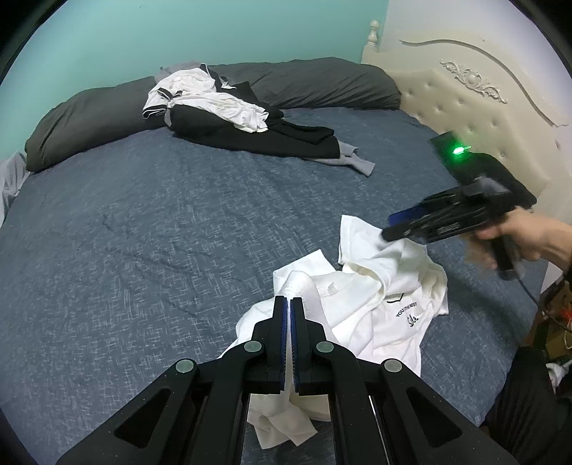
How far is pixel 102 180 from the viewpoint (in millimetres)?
391

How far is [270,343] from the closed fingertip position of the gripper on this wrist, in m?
0.050

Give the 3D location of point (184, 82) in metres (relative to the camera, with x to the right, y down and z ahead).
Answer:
(-0.325, -0.528, 0.516)

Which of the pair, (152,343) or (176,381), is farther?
(152,343)

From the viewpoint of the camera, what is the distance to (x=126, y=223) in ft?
1.053

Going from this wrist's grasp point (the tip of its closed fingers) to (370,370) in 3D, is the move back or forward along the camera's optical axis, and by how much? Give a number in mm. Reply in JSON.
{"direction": "back", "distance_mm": 65}

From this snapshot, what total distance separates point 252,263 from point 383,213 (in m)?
0.285

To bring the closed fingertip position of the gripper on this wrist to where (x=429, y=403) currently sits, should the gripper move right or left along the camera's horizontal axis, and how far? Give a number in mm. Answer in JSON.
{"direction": "right", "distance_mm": 44}

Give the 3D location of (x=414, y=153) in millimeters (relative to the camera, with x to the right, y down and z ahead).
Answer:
(460, -322, 633)

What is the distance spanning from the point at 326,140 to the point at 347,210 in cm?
24.9

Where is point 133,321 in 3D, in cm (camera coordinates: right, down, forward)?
(-19.3, 9.8, 22.1)

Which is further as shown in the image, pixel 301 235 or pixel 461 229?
pixel 301 235

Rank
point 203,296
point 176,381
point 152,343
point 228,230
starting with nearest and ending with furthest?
point 176,381, point 152,343, point 203,296, point 228,230

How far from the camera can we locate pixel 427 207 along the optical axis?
0.811 feet

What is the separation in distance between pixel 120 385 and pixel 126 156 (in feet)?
1.838

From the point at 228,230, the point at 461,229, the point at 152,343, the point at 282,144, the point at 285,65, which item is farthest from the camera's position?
the point at 285,65

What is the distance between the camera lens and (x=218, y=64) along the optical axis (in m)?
0.725

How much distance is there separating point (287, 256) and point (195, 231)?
0.151 meters

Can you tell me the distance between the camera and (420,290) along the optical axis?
0.821 ft

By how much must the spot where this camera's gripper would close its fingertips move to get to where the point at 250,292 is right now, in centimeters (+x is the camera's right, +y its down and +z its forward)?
(-4.4, 2.7, 14.9)

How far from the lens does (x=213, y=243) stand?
12.61 inches

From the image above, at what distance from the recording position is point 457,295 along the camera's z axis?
0.301m

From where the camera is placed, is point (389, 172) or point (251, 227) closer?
point (251, 227)

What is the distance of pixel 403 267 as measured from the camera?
243 millimetres

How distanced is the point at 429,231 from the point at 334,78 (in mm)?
893

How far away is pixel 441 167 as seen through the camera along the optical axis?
0.603 metres

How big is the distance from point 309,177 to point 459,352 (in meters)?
0.444
